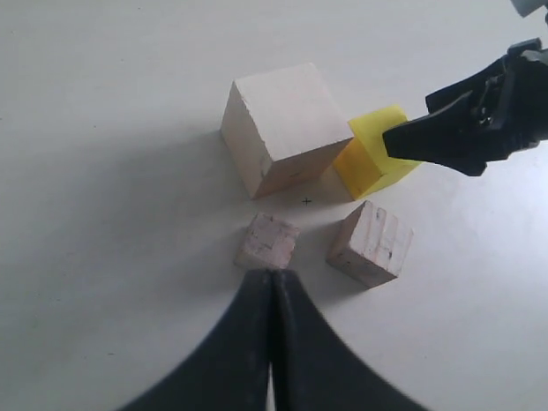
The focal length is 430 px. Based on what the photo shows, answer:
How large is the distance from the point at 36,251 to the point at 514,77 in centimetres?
36.6

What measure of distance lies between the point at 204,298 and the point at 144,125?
17.0 centimetres

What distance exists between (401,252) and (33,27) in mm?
402

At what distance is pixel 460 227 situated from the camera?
454 millimetres

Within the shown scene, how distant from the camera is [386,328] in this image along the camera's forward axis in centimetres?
39.3

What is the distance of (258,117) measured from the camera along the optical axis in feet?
1.134

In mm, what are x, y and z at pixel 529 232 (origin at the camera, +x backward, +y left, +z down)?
(-474, -273, 28)

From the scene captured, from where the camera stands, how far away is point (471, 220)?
461 millimetres

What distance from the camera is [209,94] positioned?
1.433 ft

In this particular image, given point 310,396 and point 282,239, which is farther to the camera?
point 282,239

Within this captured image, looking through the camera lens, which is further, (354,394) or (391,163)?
(391,163)

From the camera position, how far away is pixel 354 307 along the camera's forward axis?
1.288 ft

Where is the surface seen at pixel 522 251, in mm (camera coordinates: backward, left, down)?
(-462, -260, 48)

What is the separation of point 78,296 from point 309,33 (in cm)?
37.1

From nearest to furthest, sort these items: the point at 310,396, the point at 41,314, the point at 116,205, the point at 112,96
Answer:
1. the point at 310,396
2. the point at 41,314
3. the point at 116,205
4. the point at 112,96

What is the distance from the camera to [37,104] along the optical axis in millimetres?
387

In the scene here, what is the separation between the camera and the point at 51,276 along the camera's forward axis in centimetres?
33.9

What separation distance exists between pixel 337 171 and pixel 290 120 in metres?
0.107

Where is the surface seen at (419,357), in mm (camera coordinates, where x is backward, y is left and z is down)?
(-391, -127, 133)

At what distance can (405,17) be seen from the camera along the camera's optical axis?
21.84 inches

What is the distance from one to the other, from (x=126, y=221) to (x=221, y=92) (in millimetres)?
165

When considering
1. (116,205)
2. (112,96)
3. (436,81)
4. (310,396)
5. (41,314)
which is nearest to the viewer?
(310,396)

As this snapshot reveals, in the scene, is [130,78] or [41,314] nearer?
[41,314]
